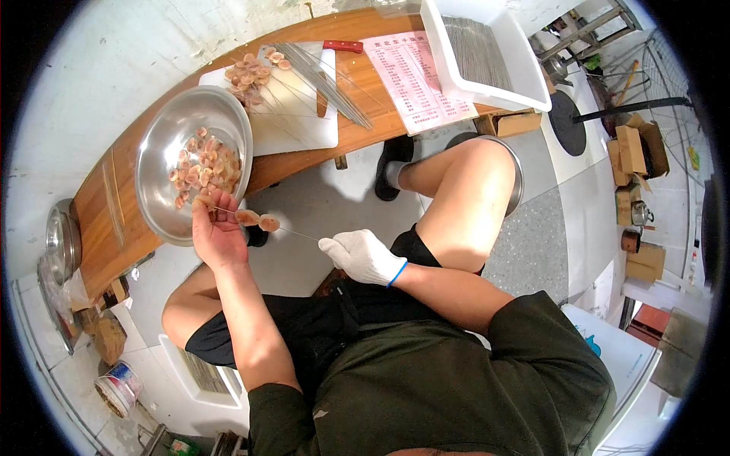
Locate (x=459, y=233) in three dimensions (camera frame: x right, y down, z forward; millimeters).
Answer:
(156, 0, 365)

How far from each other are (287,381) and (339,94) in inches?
22.32

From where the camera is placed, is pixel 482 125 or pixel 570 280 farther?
pixel 570 280

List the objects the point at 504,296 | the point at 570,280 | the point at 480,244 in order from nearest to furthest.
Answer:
the point at 504,296 < the point at 480,244 < the point at 570,280

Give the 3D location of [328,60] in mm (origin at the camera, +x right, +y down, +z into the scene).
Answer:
(-86, -412, 440)

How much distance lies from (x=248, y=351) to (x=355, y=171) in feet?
2.106

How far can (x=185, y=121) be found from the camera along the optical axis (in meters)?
0.364

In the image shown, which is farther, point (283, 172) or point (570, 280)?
point (570, 280)

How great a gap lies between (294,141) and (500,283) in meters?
0.965

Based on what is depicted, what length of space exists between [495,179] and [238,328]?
0.461 m

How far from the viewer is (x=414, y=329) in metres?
0.336

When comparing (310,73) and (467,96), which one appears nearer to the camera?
(310,73)

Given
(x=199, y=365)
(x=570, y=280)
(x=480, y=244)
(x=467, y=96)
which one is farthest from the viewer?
(x=570, y=280)

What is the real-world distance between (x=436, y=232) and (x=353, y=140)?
0.848 ft

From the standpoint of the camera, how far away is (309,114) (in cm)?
44.8

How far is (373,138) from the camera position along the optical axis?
478 millimetres

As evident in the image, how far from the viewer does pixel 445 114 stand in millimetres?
487

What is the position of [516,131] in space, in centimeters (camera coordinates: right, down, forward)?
(57.4, -38.4, 68.8)

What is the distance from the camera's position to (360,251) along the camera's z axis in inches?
14.49

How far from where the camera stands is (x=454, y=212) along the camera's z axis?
1.219 ft

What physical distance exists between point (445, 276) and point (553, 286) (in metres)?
1.094

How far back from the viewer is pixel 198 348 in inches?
12.63

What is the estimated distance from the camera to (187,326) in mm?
322
